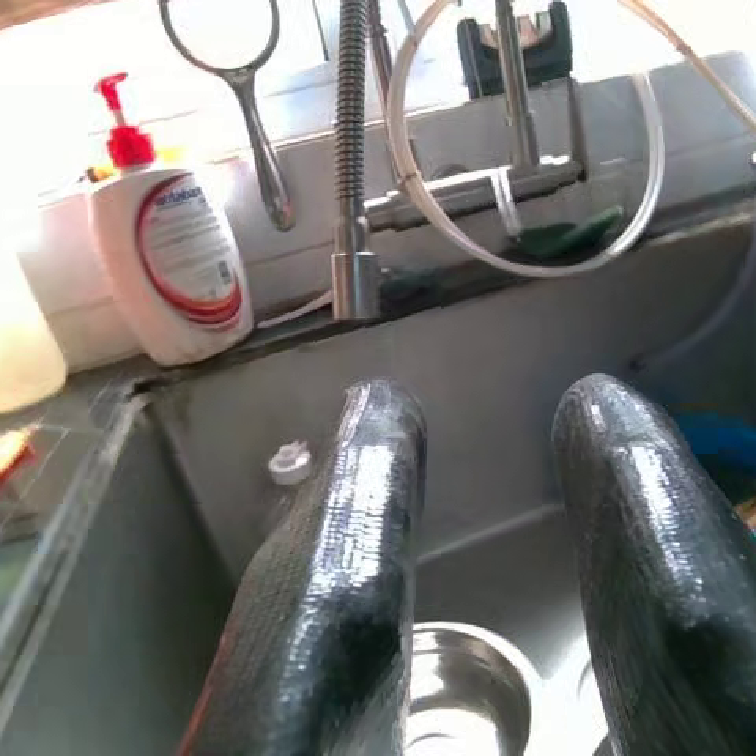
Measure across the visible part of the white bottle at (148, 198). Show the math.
Physical size: about 18.4 cm
Endpoints: (104, 80), (207, 356)
Size in pixels = sqrt((207 - 104)^2 + (356 - 80)^2) = 295 px
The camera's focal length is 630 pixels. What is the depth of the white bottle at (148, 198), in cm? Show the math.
Depth = focal length * physical size / size in pixels = 630 * 18.4 / 295 = 39.3 cm
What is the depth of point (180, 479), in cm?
43.2
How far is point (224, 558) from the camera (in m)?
0.467
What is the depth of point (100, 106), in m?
0.401
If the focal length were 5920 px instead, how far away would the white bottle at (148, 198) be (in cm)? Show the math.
Depth = focal length * physical size / size in pixels = 5920 * 18.4 / 295 = 369.2 cm
